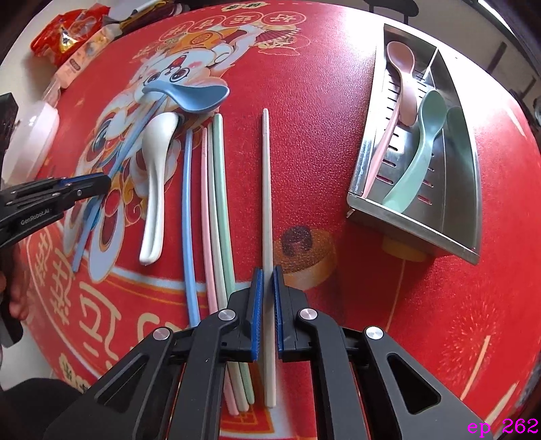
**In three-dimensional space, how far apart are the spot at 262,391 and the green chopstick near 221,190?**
14.6 centimetres

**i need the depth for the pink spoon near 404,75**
13.5 centimetres

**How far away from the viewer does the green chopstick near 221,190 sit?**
14.2 centimetres

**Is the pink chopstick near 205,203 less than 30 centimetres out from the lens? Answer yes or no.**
yes

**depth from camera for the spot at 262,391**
11.1 centimetres

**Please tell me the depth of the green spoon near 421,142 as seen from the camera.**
11.7 centimetres

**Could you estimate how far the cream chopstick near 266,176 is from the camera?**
14.3 centimetres

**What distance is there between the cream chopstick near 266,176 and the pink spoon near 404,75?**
18.3 centimetres

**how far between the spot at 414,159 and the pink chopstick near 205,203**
15.2 centimetres

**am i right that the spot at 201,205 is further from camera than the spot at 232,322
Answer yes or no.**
yes

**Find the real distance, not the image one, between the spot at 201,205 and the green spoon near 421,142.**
17.4 centimetres

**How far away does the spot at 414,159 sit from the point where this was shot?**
11.5 centimetres

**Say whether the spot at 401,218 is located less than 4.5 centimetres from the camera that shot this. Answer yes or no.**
no

